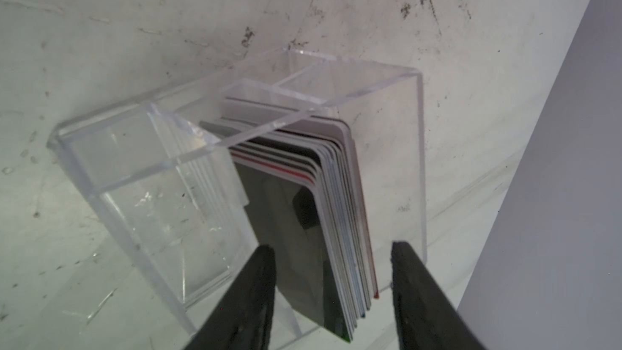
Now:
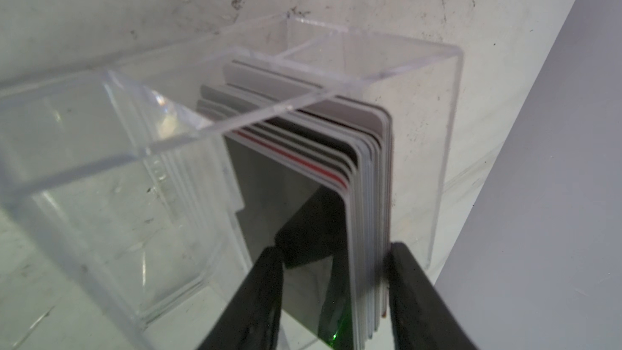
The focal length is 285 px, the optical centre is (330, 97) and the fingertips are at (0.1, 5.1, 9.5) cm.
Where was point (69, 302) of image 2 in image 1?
[128, 286]
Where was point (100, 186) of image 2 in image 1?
[147, 191]
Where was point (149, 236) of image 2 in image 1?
[185, 234]
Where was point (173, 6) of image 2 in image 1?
[196, 50]
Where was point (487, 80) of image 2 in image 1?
[495, 85]
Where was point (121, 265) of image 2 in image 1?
[164, 257]
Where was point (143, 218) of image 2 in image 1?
[180, 218]
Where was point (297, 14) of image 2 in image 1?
[297, 45]
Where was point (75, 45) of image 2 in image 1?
[128, 86]
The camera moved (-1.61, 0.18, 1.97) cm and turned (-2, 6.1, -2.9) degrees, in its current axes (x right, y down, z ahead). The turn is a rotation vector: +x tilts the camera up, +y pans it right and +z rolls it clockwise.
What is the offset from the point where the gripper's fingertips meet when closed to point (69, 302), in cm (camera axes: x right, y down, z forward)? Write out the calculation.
Match in image 1: (128, 286)
Lens distortion: small, but non-square pixels can throw off triangulation
Depth ≈ 10.4 cm
Right of the camera ≈ -9.5 cm
Down from the camera ≈ 7.0 cm
Offset = (right, down, depth) - fingertips = (-9.5, 7.0, 10.4) - (0.1, 5.1, 9.5) = (-9.6, 1.9, 0.9) cm
Between the fingers? no
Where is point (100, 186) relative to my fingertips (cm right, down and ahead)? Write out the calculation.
Match in image 1: (147, 191)
Lens distortion: small, but non-square pixels can throw off triangulation
Depth ≈ 9.6 cm
Right of the camera ≈ -7.8 cm
Down from the camera ≈ 2.8 cm
Offset = (right, down, depth) - fingertips = (-7.8, 2.8, 9.6) - (0.1, 5.1, 9.5) = (-7.9, -2.3, 0.1) cm
Between the fingers? no
